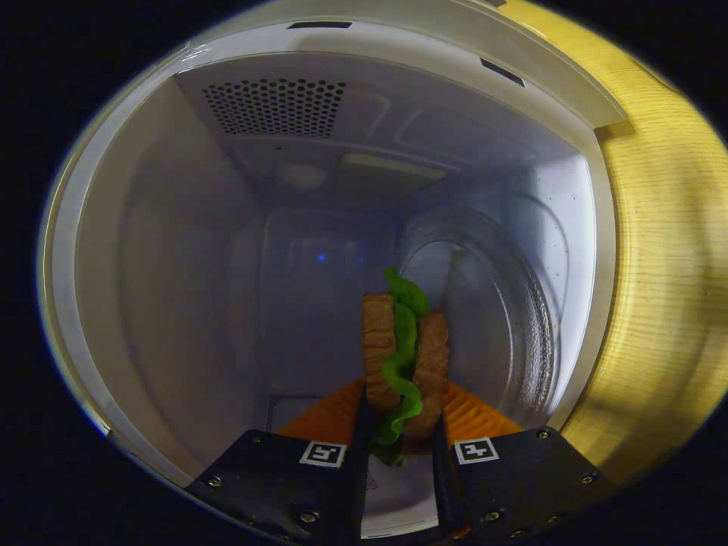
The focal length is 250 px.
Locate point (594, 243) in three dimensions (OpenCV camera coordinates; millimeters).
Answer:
(93, -15, 65)

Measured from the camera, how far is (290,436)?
0.219ft

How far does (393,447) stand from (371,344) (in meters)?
0.057

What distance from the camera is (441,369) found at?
0.097m

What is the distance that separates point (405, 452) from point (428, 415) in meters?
0.027

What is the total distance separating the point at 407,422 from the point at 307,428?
42mm

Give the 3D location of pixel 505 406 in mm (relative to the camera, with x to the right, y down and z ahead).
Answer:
(76, 85, 99)

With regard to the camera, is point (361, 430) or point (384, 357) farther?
point (384, 357)

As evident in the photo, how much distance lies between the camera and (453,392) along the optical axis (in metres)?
0.097

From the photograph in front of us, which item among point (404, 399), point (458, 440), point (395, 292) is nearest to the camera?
point (458, 440)

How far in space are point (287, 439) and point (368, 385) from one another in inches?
1.86

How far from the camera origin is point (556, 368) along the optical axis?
0.256 feet

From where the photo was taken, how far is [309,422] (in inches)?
3.07

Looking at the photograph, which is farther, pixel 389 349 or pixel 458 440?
pixel 389 349

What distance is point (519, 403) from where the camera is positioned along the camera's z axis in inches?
3.60

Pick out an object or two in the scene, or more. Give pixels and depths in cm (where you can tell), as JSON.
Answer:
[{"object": "glass plate", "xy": [492, 319]}, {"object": "sandwich", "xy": [403, 356], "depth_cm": 10.0}]

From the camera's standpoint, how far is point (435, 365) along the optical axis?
0.097 meters

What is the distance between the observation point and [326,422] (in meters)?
0.078
